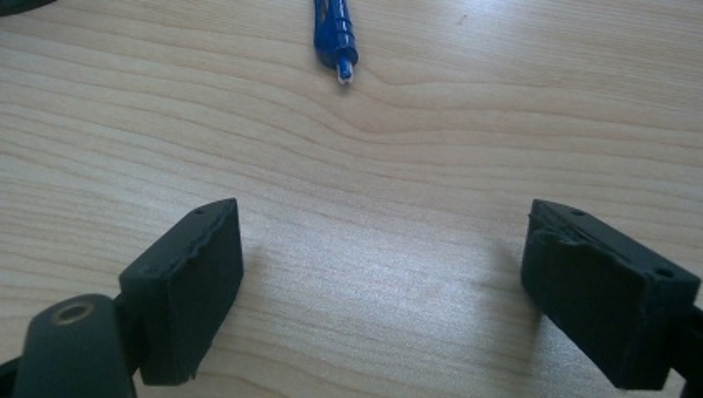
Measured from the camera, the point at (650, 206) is 114 mm away.
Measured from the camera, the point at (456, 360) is 93 mm away.
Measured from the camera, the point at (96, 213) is 112 mm away.
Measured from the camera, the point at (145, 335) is 61 mm away.
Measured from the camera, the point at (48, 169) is 119 mm away.
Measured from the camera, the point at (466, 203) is 114 mm away.
